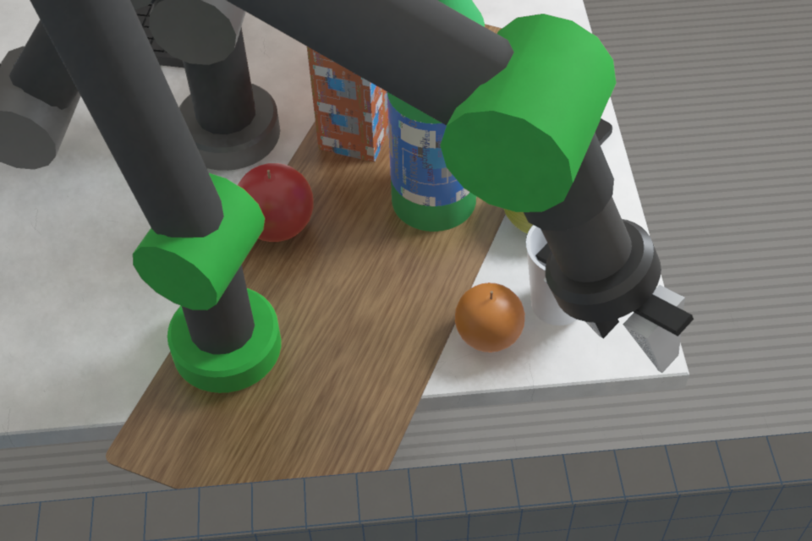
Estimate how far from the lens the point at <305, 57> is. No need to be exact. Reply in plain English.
Around 1.3 metres.
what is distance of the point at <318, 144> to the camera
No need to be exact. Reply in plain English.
Somewhere near 1.2 metres.
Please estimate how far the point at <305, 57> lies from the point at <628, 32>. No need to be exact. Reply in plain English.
About 1.2 metres.
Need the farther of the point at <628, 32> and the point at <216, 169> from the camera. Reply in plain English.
My answer is the point at <628, 32>.
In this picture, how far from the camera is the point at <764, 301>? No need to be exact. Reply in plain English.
That's 1.9 metres.
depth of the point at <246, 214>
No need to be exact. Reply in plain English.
It's roughly 0.9 metres from the lens.
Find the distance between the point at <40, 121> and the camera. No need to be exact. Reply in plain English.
About 1.1 metres.
